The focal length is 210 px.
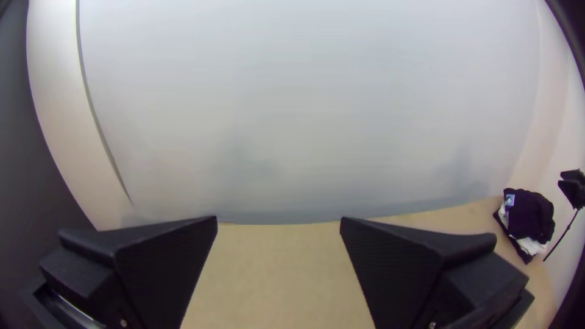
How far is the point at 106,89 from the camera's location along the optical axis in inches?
17.86

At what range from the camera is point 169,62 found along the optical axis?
16.82 inches

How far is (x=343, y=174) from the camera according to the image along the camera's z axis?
600 mm

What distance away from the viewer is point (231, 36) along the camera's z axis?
39.9 centimetres

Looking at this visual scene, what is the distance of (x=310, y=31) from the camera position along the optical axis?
38.8 cm

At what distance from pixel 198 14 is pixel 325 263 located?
0.641m

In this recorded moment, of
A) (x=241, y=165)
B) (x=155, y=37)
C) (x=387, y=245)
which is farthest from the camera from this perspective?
(x=241, y=165)

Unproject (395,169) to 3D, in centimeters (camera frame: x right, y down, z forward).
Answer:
(36.6, 0.1, 58.4)

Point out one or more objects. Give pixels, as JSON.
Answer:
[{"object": "presumed t-shirt", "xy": [529, 215]}]

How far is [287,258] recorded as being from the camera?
0.449 m

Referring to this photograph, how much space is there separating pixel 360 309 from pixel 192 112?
605 mm

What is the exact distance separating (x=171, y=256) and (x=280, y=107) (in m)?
0.468

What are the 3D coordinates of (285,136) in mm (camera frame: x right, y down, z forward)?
(20, -82, 539)

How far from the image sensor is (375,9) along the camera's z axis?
0.338 meters

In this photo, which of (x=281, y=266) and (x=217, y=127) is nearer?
(x=281, y=266)

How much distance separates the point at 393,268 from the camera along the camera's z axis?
61 millimetres

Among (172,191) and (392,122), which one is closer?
(392,122)

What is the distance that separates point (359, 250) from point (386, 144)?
1.767 ft
